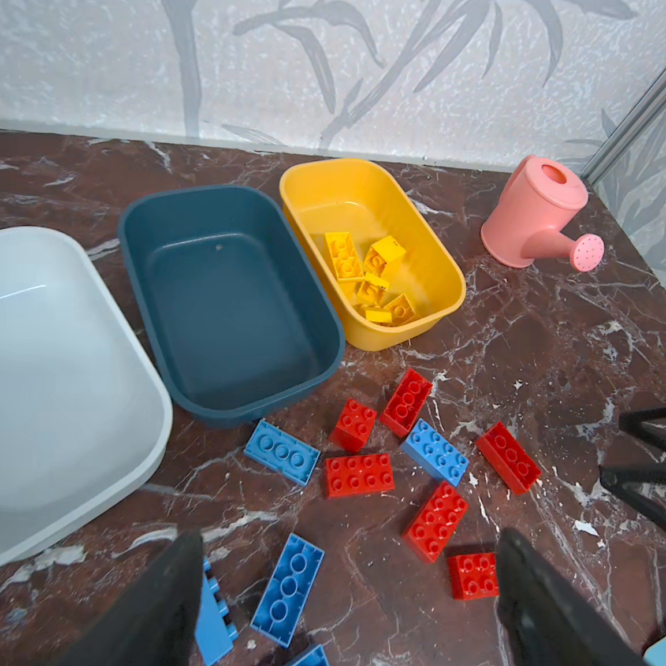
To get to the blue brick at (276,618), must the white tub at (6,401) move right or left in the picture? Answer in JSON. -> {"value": "right"}
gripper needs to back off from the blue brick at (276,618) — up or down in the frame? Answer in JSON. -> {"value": "up"}
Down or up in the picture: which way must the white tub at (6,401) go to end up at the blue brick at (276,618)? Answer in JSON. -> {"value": "down"}
